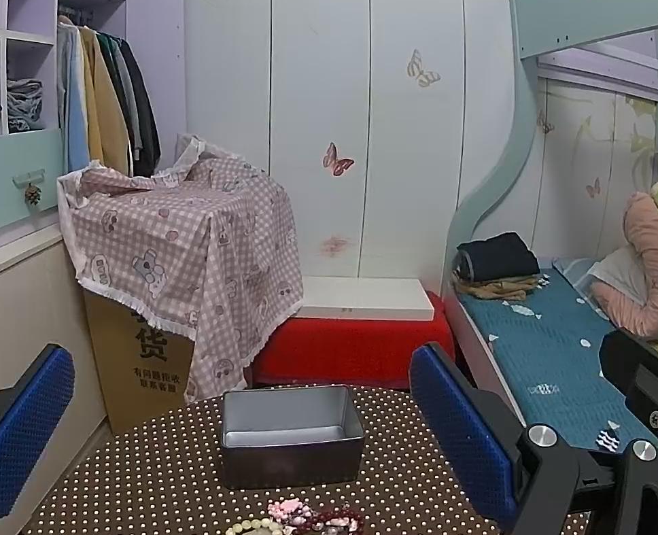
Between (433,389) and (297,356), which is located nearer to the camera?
(433,389)

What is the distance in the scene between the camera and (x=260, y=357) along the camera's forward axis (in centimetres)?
156.9

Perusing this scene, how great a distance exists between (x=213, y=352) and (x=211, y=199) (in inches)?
17.07

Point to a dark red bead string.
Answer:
(331,524)

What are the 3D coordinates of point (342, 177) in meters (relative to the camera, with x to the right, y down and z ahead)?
(0.062, -0.364, 1.700)

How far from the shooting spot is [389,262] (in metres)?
1.83

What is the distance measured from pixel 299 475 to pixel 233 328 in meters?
0.78

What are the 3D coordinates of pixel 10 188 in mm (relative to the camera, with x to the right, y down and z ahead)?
(-821, -195, 851)

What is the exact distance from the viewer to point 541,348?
1.21 meters

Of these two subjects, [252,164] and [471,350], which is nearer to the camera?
[471,350]

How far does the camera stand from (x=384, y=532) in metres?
0.35

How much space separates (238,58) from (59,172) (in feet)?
2.84

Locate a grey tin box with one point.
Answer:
(289, 443)

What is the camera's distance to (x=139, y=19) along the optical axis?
1363 millimetres

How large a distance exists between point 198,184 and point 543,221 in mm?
1496

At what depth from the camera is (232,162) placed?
151.0cm

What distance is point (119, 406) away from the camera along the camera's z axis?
1.23m

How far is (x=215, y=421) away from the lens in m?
0.50

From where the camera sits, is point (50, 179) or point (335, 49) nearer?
point (50, 179)
